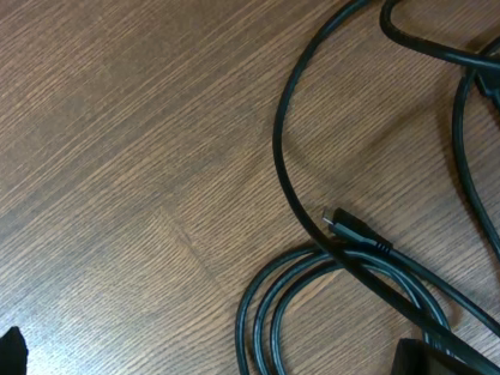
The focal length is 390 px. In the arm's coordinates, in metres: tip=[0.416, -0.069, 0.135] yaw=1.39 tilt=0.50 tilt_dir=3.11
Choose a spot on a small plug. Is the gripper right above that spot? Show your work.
Small plug: pixel (347, 227)
Where the gripper would land: (233, 287)
Error right in the picture ≈ 0.067 m
Error up in the picture ≈ 0.037 m
Picture right, in the arm's axes = (cos(yaw), sin(yaw)) = (cos(1.39), sin(1.39)) = (0.180, 0.984)
Picture up, in the arm's axes = (-sin(yaw), cos(yaw)) = (-0.984, 0.180)
Move = error right × picture right + error up × picture up = 0.067 × (0.180, 0.984) + 0.037 × (-0.984, 0.180) = (-0.024, 0.073) m
New position = tip + move = (0.416, -0.069) + (-0.024, 0.073) = (0.392, 0.004) m
Length of the move = √((-0.024)² + 0.073²) = 0.077 m
Lined up (within 0.02 m)? 0.077 ≥ 0.02, so no
